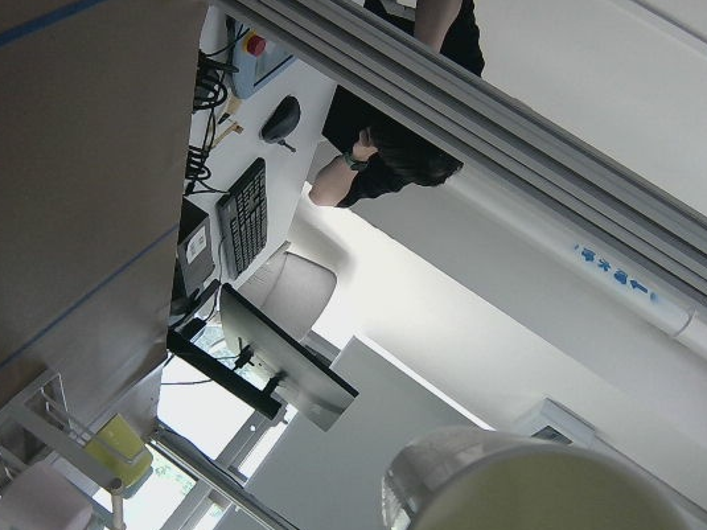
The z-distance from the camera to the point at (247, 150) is 1.205 m.
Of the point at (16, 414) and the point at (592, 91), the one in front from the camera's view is the point at (16, 414).
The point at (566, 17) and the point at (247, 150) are 1.620 m apart.
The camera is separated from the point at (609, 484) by 0.204 m.
